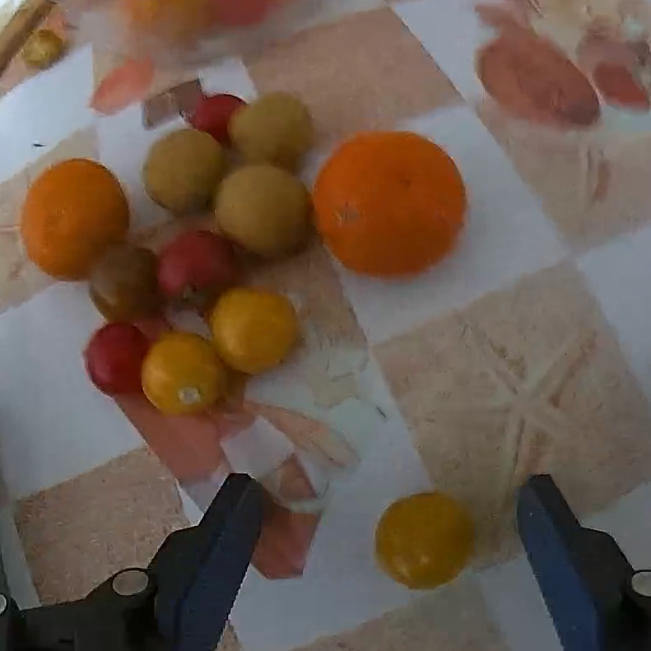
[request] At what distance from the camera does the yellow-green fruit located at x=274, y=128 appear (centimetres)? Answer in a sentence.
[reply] In this image, the depth of the yellow-green fruit located at x=274, y=128 is roughly 13.3 cm.
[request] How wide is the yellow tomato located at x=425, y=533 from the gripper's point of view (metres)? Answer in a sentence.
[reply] In reality, the yellow tomato located at x=425, y=533 is 0.023 m wide.
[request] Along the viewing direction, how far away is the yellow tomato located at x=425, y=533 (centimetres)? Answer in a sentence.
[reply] The distance between the lens and the yellow tomato located at x=425, y=533 is 10.7 cm.
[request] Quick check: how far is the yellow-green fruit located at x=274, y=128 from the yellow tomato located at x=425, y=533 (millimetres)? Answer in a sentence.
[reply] The Euclidean distance from the yellow-green fruit located at x=274, y=128 to the yellow tomato located at x=425, y=533 measures 114 mm.
